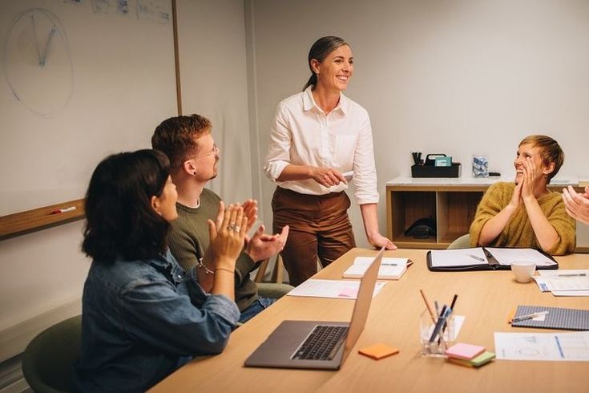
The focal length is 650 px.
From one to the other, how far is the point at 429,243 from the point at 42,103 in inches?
102

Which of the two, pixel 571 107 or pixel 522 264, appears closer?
pixel 522 264

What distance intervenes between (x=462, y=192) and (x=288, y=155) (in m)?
1.61

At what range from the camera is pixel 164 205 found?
1830 millimetres

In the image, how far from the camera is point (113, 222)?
5.55ft

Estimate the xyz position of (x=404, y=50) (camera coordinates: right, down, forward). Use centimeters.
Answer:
(80, -106, 474)

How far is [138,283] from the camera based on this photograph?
1673 millimetres

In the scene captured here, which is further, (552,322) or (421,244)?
(421,244)

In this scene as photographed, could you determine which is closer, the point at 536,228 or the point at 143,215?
the point at 143,215

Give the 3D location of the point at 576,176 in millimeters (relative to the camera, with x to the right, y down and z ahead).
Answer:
(1920, -139, 4441)

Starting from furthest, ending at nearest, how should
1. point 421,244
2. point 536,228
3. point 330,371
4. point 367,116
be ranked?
point 421,244 → point 367,116 → point 536,228 → point 330,371

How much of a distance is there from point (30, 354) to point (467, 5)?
3787mm

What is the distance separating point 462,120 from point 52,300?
306 centimetres

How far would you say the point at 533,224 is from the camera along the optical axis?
9.14ft

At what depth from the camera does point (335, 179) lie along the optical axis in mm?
3068

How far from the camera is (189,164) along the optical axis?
244 cm

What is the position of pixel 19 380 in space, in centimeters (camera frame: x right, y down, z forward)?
(-117, 78, 277)

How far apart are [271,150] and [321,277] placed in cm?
107

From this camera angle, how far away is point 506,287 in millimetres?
2330

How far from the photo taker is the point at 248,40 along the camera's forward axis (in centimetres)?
502

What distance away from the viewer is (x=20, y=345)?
2.67 m

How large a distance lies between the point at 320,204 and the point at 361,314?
1.61 m

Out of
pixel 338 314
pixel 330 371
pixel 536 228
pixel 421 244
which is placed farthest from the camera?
pixel 421 244
